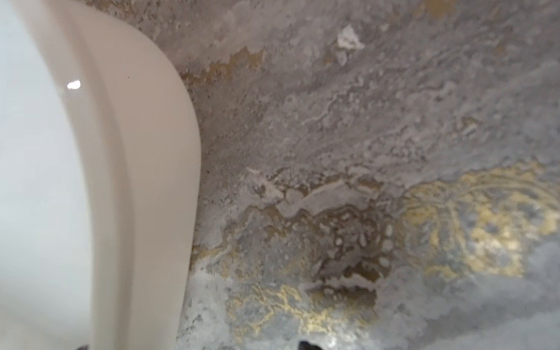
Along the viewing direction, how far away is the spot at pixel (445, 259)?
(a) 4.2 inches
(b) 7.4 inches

a

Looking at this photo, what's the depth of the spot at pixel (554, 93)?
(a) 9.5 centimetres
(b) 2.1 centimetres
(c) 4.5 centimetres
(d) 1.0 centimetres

a

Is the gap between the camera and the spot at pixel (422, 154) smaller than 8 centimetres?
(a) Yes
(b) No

b

